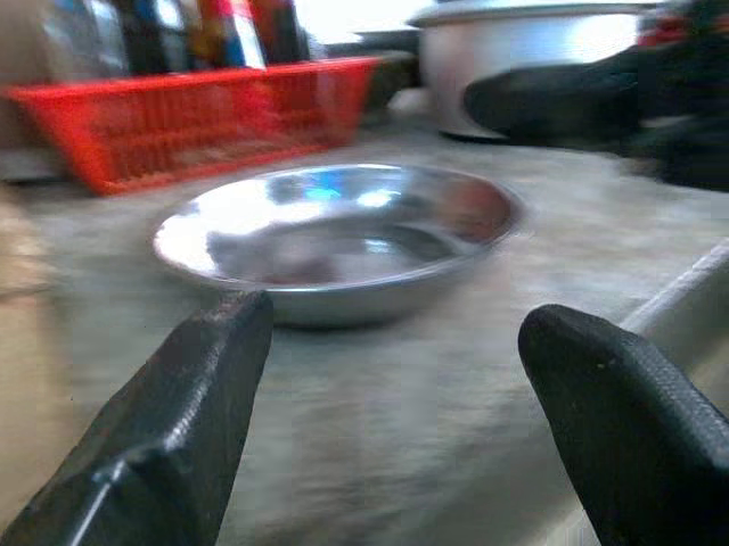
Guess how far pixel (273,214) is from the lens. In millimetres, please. 264mm.
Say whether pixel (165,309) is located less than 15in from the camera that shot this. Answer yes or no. Yes.
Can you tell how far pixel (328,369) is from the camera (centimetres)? 15.5cm.
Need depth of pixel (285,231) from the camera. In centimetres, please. 26.3cm.
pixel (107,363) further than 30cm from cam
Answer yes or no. No.
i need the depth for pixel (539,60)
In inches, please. 16.4in.
